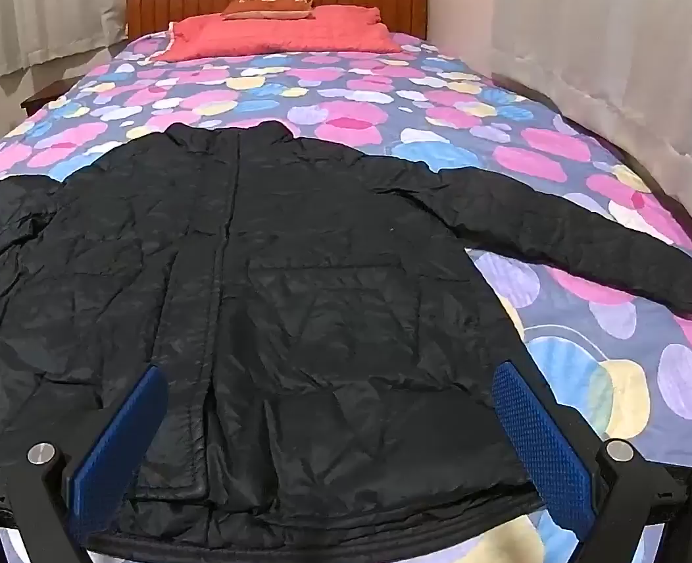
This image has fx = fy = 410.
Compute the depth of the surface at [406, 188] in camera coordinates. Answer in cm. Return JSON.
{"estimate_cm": 49.1}
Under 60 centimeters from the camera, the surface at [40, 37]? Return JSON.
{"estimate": false}
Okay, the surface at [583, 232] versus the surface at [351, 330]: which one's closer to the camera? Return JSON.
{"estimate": "surface at [351, 330]"}
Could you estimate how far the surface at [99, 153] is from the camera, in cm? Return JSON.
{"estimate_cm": 61.5}
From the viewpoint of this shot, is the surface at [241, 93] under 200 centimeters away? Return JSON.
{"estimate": true}
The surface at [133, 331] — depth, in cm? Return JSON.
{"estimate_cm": 28.3}
